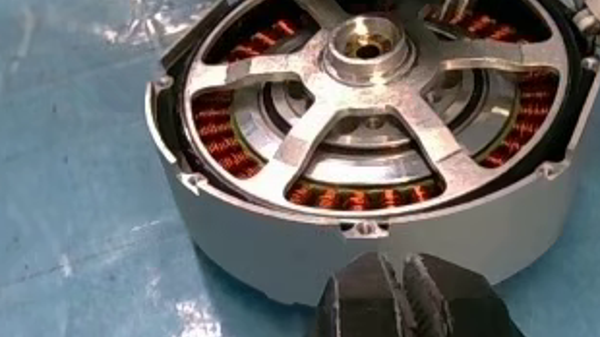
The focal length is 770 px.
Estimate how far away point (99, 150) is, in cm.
21.4
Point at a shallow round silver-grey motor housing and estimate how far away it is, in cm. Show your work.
Position in the image: (330, 128)
Opposite edges: (159, 151), (596, 100)
Size in pixels = sqrt((596 - 159)^2 + (151 - 100)^2) = 440 px
Real size ≈ 8.4 cm
Distance = focal length * real size / size in pixels = 770 * 8.4 / 440 = 14.7 cm
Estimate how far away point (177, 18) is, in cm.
25.5
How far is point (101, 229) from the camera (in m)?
0.194
